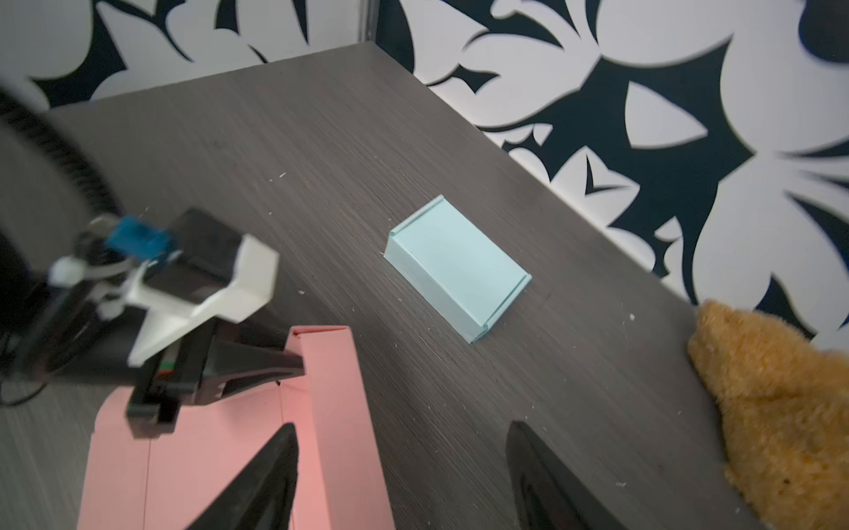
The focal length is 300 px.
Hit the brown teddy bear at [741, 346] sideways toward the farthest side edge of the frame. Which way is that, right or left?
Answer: left
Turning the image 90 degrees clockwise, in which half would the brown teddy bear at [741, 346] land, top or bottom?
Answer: bottom
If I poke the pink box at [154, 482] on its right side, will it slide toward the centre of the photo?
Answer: no
